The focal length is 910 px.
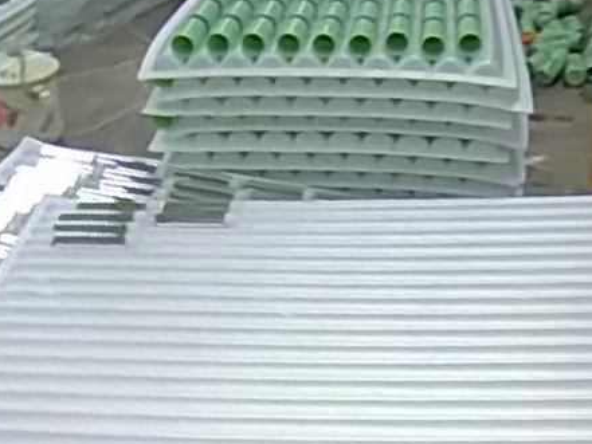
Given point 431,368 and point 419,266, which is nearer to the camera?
point 431,368

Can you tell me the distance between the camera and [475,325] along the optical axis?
0.582m

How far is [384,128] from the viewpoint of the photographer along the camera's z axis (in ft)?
2.446

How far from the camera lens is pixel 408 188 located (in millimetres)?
776

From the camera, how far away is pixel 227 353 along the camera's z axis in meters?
0.561

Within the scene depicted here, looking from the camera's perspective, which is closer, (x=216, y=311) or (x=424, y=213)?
(x=216, y=311)

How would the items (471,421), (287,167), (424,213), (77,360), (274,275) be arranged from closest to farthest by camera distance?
(471,421) < (77,360) < (274,275) < (424,213) < (287,167)

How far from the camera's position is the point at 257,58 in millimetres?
733

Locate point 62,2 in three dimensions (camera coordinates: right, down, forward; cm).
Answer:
(-32.3, -30.5, 126.1)

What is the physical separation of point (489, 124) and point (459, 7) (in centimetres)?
13.5

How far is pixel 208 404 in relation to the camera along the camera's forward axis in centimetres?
51.5

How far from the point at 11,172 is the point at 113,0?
0.641m

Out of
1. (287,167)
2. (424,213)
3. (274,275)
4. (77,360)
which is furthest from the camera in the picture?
(287,167)

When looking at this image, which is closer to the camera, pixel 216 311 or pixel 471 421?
pixel 471 421

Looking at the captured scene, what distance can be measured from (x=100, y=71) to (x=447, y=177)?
23.46 inches

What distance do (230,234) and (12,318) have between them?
0.166 meters

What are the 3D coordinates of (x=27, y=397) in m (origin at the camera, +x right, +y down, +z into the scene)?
(-0.148, 0.097, 0.523)

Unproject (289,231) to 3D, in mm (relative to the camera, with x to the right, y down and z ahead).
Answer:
(-5, 7, 681)

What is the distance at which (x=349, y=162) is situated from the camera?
0.766m

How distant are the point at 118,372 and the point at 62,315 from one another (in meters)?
0.075

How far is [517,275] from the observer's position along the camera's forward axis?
0.626m

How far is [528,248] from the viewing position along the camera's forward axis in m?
0.651

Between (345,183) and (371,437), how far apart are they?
0.327 metres
